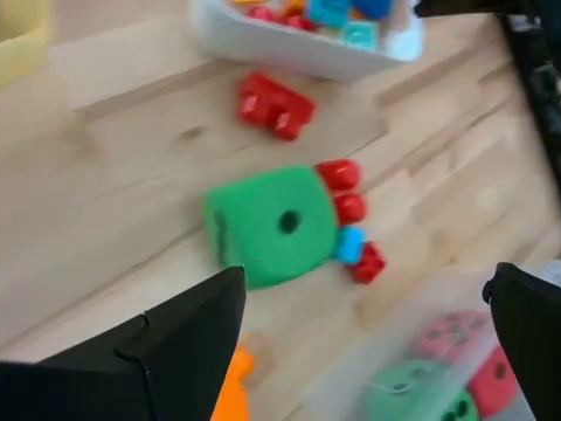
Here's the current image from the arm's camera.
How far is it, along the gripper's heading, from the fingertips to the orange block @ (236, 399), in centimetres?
~12.6 cm
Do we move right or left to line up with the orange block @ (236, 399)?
left
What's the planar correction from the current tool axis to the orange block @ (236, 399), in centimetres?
left: 8.3 cm and down: 17.6 cm
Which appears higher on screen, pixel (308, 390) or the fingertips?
the fingertips
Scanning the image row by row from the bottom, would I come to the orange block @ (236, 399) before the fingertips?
yes
